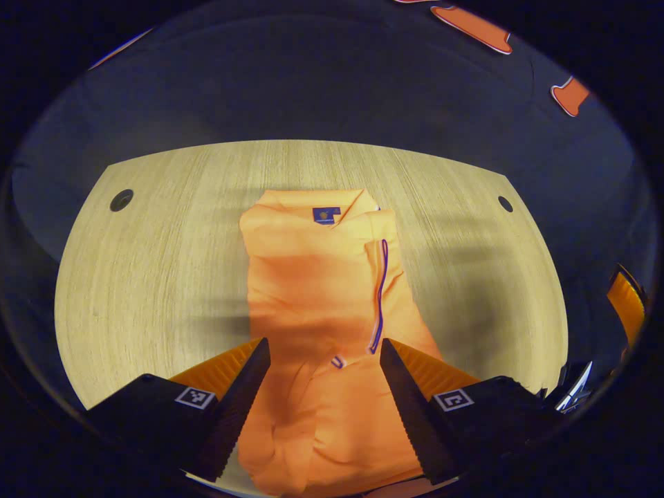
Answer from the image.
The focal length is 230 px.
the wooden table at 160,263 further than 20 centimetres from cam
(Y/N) Y
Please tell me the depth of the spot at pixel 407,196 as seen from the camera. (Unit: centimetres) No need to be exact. 35 centimetres
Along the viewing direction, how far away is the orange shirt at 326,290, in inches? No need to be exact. 10 inches
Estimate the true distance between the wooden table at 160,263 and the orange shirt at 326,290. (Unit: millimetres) 241 millimetres
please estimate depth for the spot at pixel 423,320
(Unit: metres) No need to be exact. 0.26 metres
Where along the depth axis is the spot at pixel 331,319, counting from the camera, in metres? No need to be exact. 0.24 metres
